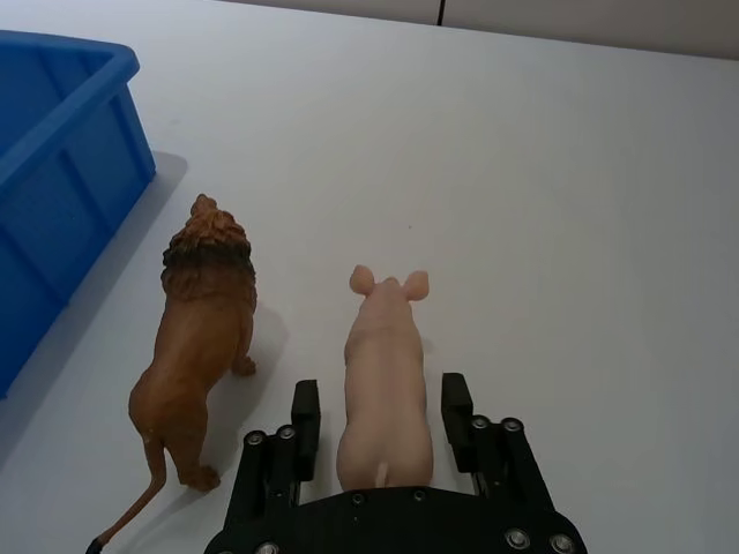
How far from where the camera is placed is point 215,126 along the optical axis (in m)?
0.32

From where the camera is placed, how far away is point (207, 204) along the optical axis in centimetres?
16.5

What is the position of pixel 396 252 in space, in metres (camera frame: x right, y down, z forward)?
(0.016, -0.014, 0.245)

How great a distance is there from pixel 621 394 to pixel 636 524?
5.3 cm

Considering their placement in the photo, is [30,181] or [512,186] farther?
[512,186]

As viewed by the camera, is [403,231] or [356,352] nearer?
[356,352]

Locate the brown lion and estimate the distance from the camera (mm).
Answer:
(202, 335), 150 mm

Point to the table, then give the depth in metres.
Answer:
(554, 207), 0.274 metres

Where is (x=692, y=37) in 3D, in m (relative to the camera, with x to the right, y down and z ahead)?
(0.292, -0.216, 0.405)

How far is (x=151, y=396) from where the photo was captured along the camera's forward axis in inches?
5.32

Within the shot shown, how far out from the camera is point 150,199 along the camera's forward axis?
264mm

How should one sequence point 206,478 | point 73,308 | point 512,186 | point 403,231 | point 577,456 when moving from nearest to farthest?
point 206,478
point 577,456
point 73,308
point 403,231
point 512,186

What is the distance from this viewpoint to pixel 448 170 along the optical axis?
0.29 metres

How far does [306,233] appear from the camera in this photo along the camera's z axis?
0.827ft

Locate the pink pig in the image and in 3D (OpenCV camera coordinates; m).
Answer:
[388,346], at (0.007, 0.024, 0.160)

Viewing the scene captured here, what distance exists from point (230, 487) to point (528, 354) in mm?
137

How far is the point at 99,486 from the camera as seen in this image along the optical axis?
6.42 inches

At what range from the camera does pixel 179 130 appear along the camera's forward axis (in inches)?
12.21

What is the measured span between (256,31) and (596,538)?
17.28 inches

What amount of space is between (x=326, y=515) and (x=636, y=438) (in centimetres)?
14.3

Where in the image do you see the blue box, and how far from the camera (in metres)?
(82, 140), 0.205 metres
